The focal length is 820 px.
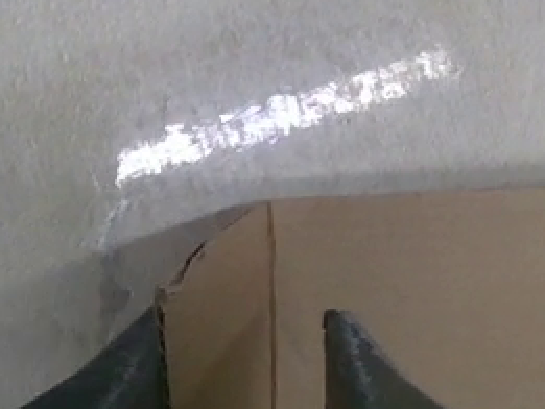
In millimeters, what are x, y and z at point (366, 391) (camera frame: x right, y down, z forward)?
(12, 23, 101)

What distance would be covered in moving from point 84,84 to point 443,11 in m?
0.085

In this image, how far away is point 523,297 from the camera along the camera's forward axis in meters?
0.192

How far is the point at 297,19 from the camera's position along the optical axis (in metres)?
0.182

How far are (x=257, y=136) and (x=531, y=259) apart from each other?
7.1 centimetres

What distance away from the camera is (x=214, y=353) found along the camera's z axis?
0.524 feet

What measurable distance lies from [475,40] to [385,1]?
0.081 feet

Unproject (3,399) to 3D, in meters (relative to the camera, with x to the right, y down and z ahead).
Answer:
(-0.055, 0.040, 0.168)

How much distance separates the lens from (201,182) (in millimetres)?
177

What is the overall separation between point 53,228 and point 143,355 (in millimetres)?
63

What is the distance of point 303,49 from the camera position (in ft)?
0.599

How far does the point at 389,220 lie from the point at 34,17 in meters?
0.087

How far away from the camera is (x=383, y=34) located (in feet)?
0.615

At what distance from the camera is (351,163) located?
0.187 metres

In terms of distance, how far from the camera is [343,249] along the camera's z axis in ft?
0.593

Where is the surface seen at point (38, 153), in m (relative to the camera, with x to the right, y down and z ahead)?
(-0.048, -0.011, 0.168)

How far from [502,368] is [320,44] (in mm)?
88

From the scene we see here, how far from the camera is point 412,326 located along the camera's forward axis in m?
0.187
